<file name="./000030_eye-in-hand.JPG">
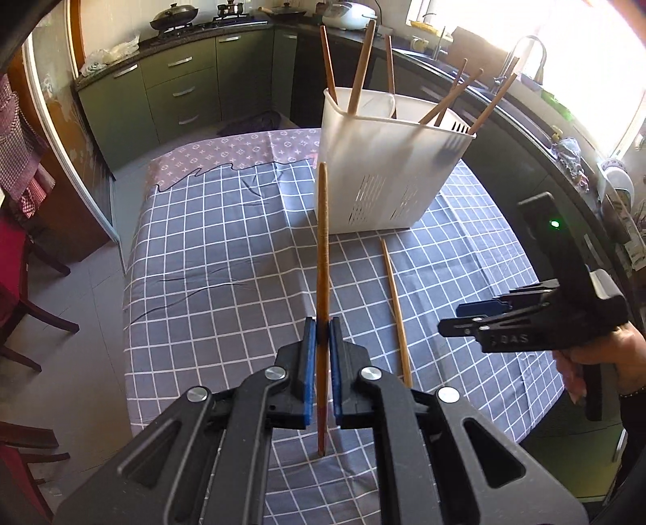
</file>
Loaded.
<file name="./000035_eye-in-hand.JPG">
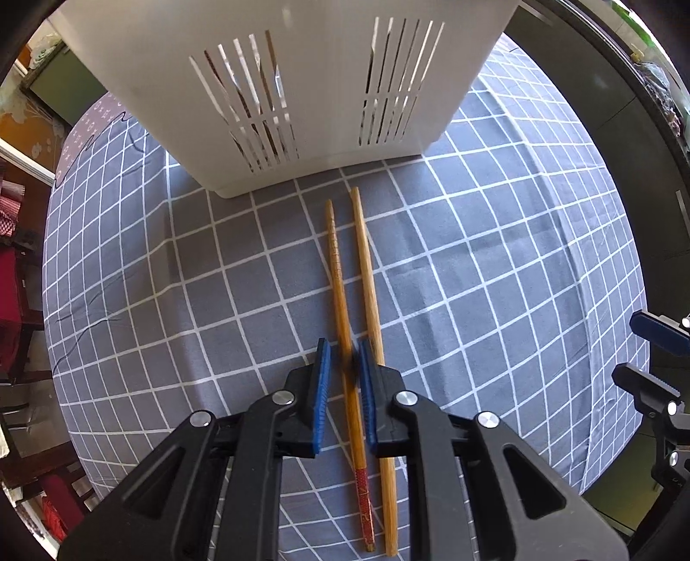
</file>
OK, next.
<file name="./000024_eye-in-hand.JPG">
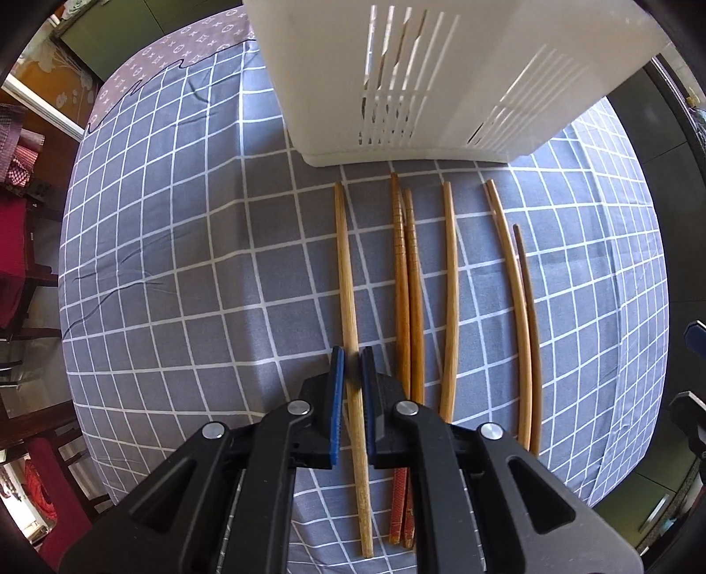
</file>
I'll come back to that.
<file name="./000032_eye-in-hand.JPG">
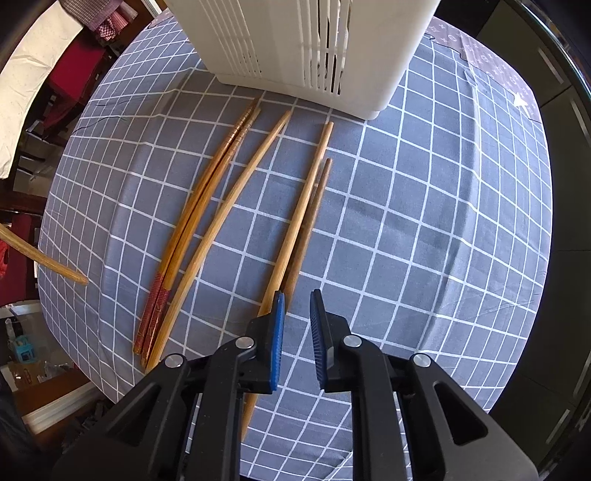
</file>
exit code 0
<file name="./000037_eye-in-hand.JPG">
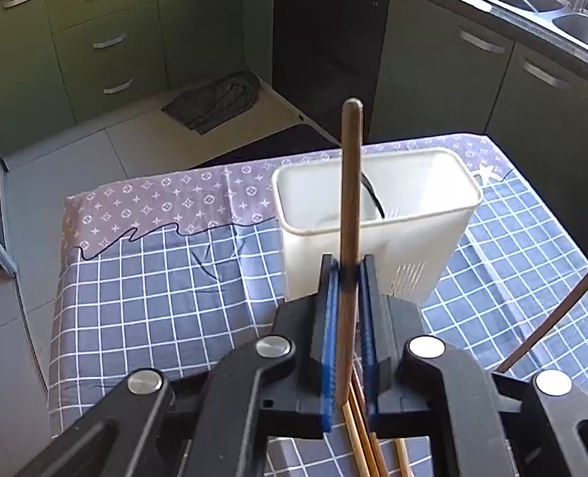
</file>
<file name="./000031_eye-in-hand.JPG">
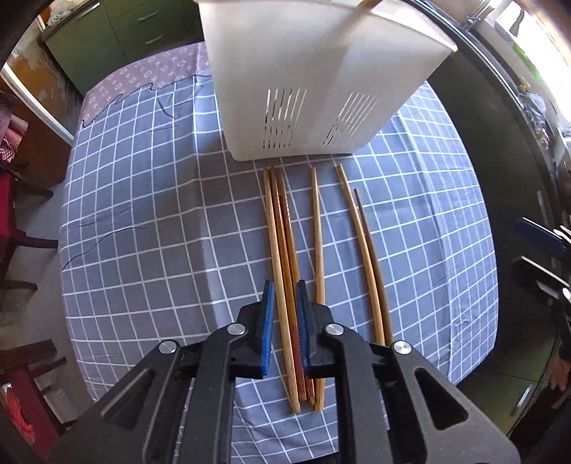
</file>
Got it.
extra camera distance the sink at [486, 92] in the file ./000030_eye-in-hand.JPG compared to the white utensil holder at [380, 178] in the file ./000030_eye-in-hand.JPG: 46.7 cm
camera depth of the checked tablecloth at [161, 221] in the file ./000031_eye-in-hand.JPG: 18.0 cm
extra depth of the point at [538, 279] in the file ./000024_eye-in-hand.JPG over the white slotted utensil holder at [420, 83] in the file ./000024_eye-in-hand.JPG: 6.3 cm
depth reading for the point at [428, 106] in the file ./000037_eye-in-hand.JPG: 106.4 cm
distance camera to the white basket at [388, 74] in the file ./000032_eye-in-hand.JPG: 8.3 cm
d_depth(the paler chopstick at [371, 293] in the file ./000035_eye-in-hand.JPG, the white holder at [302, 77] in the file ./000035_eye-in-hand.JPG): 6.4 cm
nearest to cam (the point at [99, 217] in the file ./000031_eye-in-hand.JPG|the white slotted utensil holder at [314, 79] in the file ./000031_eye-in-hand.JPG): the white slotted utensil holder at [314, 79] in the file ./000031_eye-in-hand.JPG
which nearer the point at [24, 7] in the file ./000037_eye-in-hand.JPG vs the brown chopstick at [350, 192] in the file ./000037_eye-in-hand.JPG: the brown chopstick at [350, 192] in the file ./000037_eye-in-hand.JPG
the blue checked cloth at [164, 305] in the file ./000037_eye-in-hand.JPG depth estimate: 39.2 cm
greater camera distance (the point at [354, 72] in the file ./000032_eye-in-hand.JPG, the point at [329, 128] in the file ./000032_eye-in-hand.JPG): the point at [329, 128] in the file ./000032_eye-in-hand.JPG
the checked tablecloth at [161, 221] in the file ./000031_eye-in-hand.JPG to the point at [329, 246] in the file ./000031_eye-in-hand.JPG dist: 15.6 cm
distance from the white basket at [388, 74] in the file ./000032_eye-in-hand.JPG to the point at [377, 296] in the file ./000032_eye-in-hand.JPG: 12.8 cm
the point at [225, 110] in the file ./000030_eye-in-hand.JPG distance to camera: 141.6 cm
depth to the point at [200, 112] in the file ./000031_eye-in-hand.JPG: 20.2 cm
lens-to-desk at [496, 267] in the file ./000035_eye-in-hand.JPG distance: 13.6 cm
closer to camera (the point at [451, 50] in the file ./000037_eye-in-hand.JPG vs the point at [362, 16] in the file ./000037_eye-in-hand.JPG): the point at [451, 50] in the file ./000037_eye-in-hand.JPG
